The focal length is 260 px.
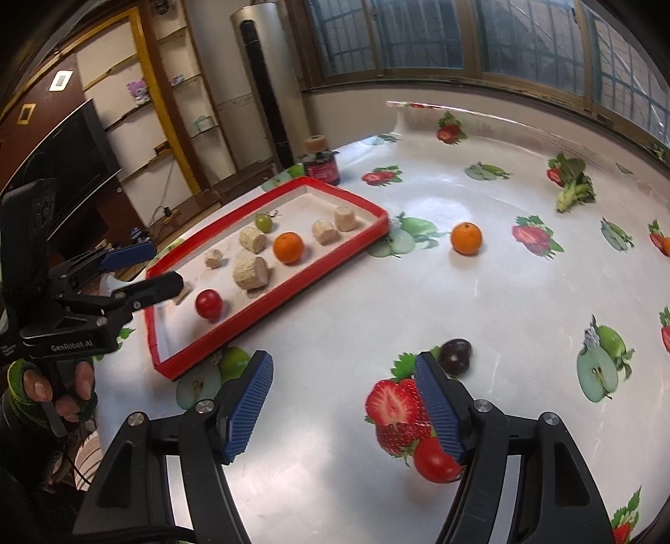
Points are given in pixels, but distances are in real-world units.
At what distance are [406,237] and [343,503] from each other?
271mm

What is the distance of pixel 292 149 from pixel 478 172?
5.886 feet

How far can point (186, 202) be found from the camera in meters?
1.787

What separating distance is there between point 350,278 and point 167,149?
209.7cm

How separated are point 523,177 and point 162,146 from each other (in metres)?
2.198

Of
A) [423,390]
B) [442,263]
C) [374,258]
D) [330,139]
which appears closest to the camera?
[423,390]

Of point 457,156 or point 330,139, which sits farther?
point 330,139

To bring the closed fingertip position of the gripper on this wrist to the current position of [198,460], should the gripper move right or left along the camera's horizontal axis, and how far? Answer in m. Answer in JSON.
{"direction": "left", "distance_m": 0.040}

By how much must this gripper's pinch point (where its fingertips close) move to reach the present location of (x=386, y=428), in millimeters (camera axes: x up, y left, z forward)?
(-62, -31, 31)

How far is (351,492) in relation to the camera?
132 millimetres

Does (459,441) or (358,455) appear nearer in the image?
(459,441)

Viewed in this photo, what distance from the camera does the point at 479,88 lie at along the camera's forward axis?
84.9 centimetres

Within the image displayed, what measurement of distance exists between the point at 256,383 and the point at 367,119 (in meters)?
1.883

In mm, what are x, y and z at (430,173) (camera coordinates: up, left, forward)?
(199, -154, 397)

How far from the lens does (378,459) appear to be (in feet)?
0.478

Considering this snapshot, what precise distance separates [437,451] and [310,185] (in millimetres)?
395

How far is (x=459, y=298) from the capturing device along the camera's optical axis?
220mm

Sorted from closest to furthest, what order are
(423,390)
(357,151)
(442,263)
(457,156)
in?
(423,390)
(442,263)
(457,156)
(357,151)

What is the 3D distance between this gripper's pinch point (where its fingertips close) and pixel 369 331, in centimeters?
9.1

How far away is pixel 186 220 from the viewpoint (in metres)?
1.537

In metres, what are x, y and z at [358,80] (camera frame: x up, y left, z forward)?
(1.505, -0.123, 1.416)

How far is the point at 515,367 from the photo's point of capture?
165 millimetres

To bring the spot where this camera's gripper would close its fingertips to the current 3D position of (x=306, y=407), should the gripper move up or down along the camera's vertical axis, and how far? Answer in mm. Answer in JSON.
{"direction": "down", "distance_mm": 55}

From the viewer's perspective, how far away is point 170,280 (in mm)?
146

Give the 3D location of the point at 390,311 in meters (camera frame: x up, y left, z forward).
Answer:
(-0.021, -0.044, 0.227)

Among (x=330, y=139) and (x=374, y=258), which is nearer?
(x=374, y=258)

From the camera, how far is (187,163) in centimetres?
159.6
